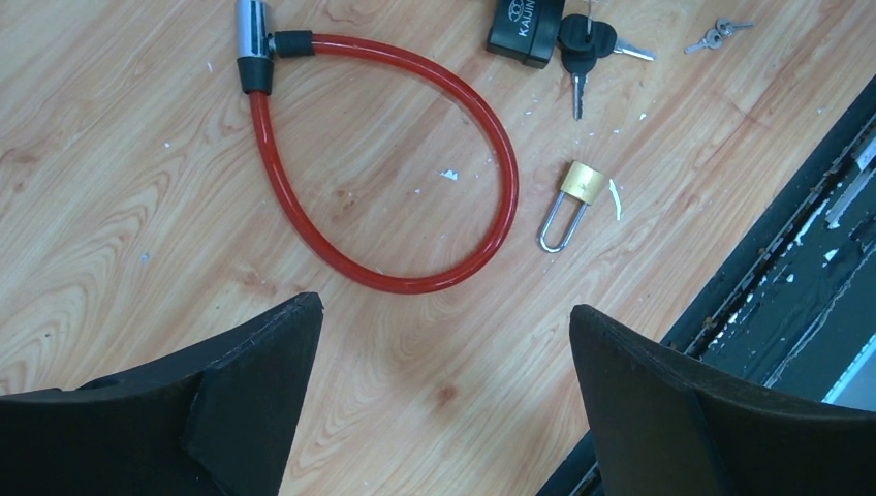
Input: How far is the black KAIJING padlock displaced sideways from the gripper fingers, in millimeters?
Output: right 53
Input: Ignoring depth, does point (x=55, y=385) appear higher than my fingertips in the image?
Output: no
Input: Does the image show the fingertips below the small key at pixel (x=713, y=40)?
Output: yes
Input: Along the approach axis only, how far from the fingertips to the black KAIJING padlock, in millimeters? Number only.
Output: 249
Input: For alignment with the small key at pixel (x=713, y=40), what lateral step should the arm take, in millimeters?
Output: right 217
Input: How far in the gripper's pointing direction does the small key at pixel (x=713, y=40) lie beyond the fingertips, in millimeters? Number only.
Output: 292
